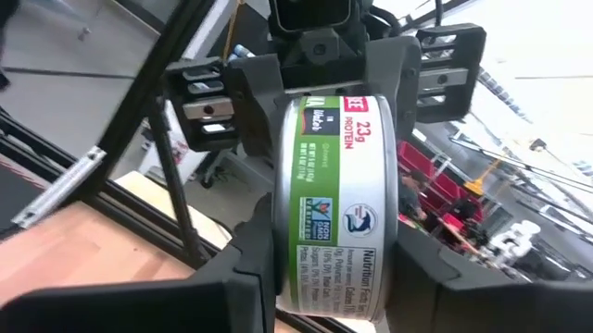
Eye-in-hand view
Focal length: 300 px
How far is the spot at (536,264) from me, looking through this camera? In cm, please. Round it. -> 393 centimeters.
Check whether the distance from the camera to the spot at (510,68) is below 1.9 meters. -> No.
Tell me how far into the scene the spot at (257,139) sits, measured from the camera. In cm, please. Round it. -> 18 centimeters.
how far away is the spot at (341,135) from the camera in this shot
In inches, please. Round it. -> 4 inches.
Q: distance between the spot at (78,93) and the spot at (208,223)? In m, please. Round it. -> 2.53 meters.
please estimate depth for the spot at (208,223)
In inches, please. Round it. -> 28 inches.
